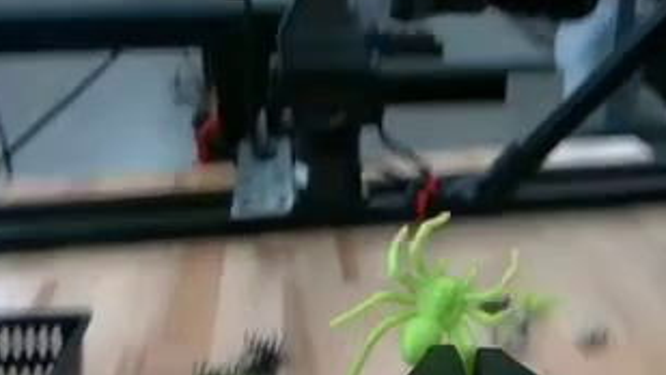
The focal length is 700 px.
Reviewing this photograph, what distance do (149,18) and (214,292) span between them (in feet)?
1.60

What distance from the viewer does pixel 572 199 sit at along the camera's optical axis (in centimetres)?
60.2

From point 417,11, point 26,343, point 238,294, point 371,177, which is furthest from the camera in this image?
point 371,177

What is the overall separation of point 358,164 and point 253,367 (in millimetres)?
227

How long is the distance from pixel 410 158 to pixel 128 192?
0.26 metres

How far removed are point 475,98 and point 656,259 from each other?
0.43 meters

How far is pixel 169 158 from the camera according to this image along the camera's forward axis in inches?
122.33

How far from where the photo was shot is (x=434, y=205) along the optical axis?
1.943ft

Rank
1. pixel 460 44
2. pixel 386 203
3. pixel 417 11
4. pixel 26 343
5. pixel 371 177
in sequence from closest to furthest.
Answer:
pixel 417 11 → pixel 26 343 → pixel 386 203 → pixel 371 177 → pixel 460 44

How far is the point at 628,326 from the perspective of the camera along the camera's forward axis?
0.43 m

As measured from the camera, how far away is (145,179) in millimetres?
691

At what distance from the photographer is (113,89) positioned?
4.04 meters

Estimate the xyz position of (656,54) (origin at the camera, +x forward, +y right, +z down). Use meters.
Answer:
(0.558, 0.264, -0.108)

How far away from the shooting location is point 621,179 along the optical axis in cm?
62.5

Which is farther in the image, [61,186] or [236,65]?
[236,65]

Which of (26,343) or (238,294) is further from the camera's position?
(238,294)

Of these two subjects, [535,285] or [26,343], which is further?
[535,285]

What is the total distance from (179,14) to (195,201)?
0.35m

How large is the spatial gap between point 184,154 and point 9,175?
2030mm

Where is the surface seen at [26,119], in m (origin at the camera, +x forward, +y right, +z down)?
(3.466, -1.421, -0.306)

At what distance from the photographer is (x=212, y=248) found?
1.861 feet

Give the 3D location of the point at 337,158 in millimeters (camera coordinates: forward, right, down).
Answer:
(585, 5, -23)

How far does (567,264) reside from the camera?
0.51 metres
